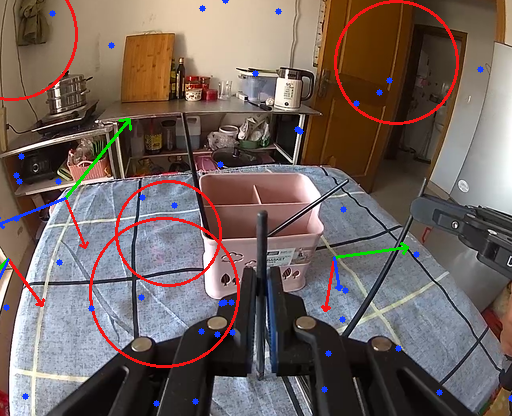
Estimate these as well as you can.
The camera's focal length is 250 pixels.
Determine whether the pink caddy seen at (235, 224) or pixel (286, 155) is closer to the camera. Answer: pink caddy seen at (235, 224)
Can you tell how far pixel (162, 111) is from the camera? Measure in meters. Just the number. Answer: 1.100
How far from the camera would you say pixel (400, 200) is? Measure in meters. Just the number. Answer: 2.103
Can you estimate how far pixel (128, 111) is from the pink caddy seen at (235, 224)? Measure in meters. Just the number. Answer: 1.120
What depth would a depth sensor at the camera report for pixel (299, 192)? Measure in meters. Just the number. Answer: 0.348
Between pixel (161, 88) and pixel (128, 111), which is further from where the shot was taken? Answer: pixel (161, 88)
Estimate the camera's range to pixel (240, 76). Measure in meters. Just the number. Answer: 1.368
